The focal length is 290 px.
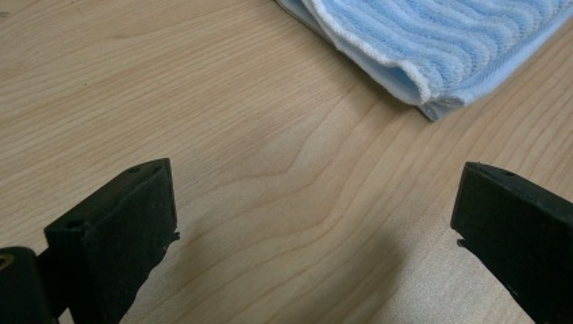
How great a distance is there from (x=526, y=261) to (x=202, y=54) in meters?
0.15

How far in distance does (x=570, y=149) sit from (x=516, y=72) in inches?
1.93

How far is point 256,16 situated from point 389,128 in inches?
3.84

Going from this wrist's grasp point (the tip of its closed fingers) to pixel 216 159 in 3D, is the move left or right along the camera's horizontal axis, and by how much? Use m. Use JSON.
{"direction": "left", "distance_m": 0.039}

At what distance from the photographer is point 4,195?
11.2cm

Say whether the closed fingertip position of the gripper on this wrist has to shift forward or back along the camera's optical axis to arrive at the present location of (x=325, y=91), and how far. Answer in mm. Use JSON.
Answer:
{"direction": "forward", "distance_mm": 32}

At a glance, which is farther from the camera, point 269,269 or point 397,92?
point 397,92

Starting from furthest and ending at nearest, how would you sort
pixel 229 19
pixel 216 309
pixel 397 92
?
pixel 229 19 > pixel 397 92 > pixel 216 309

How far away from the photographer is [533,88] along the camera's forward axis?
15.5cm

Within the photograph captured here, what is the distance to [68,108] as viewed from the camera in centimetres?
13.0

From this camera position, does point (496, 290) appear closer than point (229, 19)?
Yes

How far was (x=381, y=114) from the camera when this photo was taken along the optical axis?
0.14 meters

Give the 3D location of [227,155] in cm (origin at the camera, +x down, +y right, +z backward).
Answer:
(-0.3, -2.5, -12.6)

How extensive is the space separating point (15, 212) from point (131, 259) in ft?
0.26

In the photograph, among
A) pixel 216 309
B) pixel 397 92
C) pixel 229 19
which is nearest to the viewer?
pixel 216 309

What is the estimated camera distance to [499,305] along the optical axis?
10.6cm

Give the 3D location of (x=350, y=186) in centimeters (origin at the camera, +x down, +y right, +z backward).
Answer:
(1.0, 2.7, -12.3)

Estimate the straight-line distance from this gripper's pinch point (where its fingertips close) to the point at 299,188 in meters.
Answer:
0.009

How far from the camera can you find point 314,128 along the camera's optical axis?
13.5 cm

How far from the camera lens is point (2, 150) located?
120mm

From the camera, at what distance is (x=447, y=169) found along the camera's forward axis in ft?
0.43

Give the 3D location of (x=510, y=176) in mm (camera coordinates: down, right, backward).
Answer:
(4, 58, -75)

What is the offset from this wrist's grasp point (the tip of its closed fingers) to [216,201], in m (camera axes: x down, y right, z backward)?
(0.008, -0.037, -0.003)

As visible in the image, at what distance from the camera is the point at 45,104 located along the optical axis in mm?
131

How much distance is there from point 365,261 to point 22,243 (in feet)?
0.41

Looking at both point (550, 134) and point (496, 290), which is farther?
point (550, 134)

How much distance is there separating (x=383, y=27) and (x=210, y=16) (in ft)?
0.31
